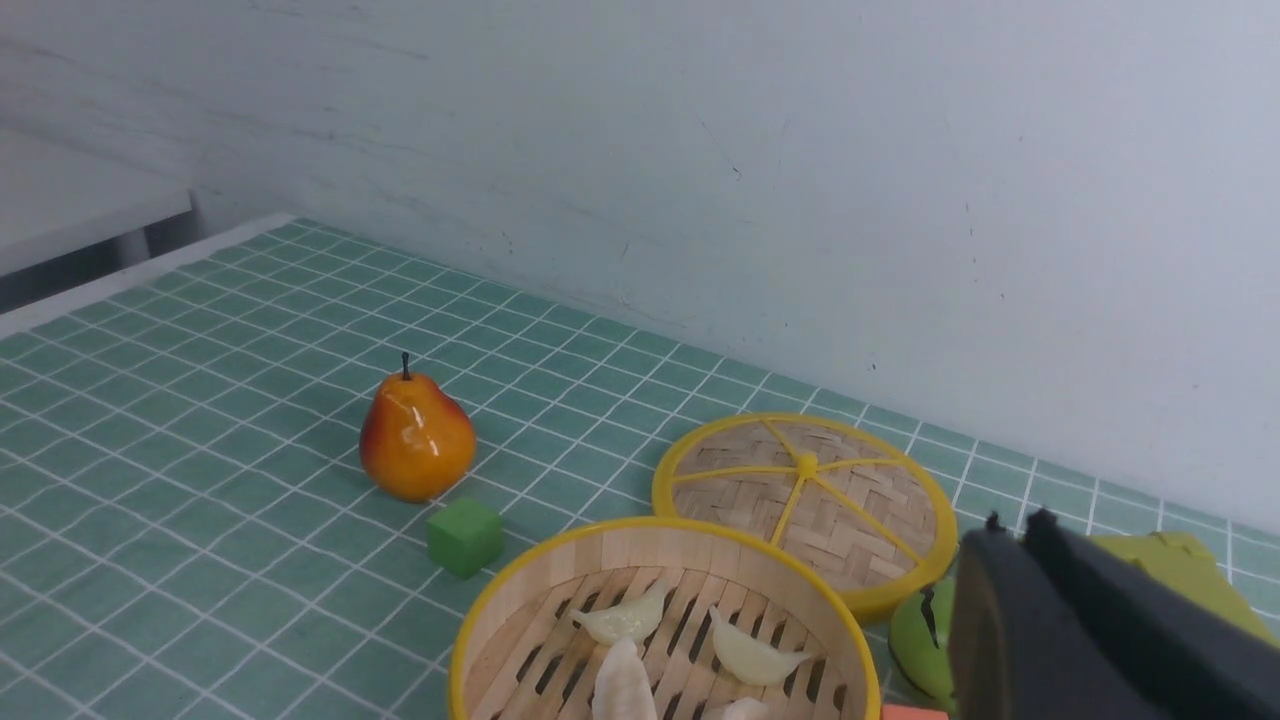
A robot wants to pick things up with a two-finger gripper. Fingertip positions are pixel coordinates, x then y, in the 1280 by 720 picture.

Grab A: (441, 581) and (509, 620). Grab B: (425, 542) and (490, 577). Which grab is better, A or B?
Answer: B

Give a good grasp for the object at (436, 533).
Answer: [[432, 591], [515, 523]]

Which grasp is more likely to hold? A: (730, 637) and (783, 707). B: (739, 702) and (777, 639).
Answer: B

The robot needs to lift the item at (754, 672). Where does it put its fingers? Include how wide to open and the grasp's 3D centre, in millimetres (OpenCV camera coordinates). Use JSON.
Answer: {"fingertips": [[742, 624], [745, 710]], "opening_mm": 61, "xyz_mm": [48, 164, 517]}

